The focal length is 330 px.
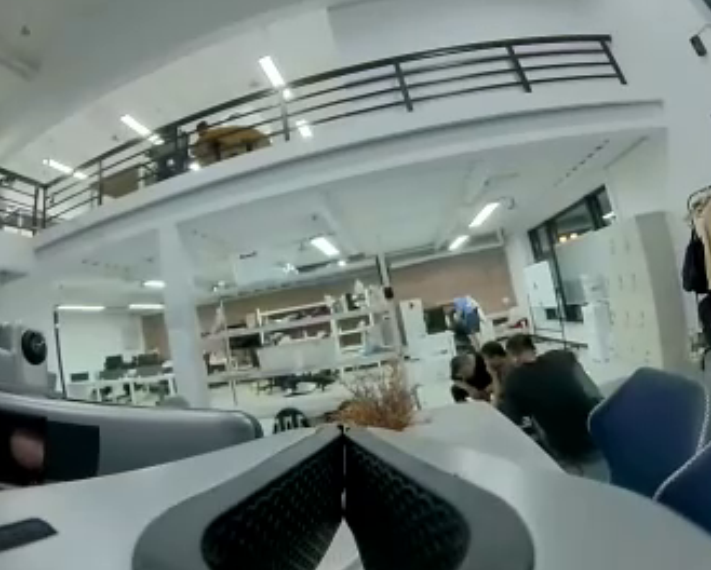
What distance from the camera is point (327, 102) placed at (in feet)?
10.093

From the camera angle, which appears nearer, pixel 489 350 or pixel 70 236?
pixel 489 350

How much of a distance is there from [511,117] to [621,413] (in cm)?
276.5

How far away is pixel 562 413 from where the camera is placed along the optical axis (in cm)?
157.8

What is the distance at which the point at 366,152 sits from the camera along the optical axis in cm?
276.8

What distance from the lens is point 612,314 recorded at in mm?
3470

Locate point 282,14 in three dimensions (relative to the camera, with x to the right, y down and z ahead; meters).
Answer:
(-0.872, -3.276, 3.185)

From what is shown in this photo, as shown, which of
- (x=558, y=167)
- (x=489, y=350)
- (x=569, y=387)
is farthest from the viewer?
(x=558, y=167)

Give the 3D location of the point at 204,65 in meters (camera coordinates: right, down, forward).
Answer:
(-2.424, -3.523, 4.337)

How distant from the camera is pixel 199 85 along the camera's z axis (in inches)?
184.85

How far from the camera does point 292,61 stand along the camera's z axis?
15.079ft

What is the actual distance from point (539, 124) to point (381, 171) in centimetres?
155.1

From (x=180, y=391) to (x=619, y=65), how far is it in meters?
5.782

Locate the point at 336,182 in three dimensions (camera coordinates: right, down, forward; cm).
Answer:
(-17.6, -94.2, 290.7)

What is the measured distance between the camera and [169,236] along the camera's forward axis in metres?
2.954

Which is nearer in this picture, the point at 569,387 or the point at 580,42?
the point at 569,387

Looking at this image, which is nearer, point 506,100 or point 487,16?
point 506,100

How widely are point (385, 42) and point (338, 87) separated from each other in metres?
0.874

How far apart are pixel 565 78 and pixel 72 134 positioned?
26.654 feet

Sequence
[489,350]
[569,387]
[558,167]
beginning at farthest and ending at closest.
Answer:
[558,167] > [489,350] > [569,387]

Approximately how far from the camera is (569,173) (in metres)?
4.105

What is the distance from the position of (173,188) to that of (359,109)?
2013 mm

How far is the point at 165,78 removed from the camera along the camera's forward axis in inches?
172.41
